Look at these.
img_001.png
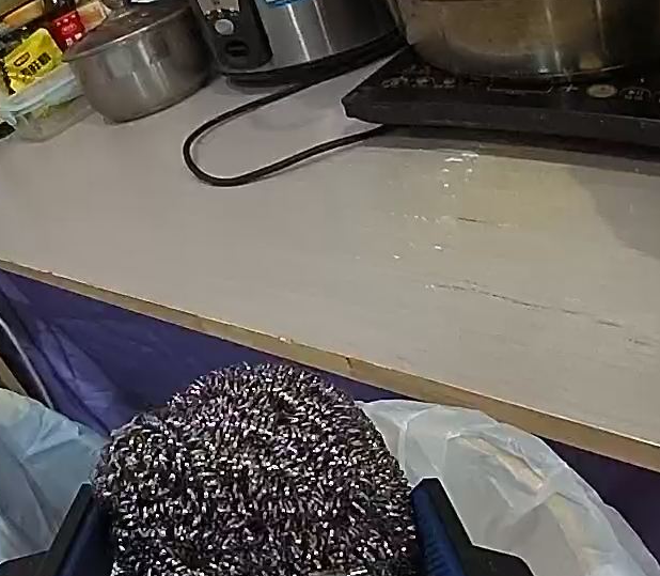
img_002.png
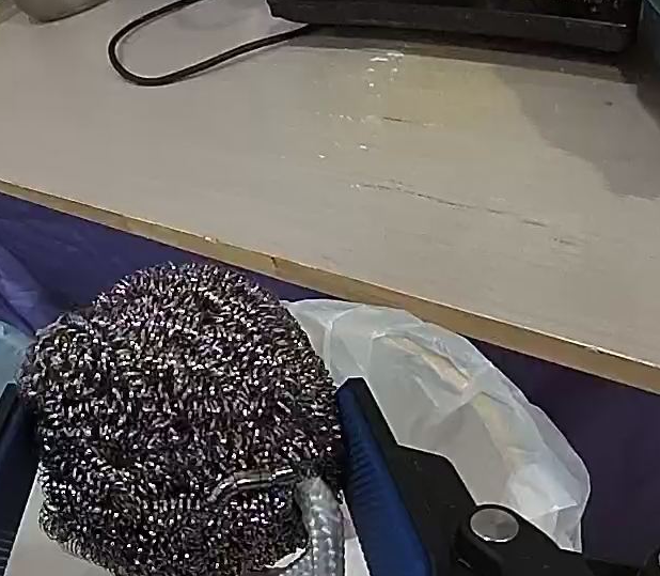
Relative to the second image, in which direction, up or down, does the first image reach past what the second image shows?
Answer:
up
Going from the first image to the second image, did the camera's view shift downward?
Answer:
yes
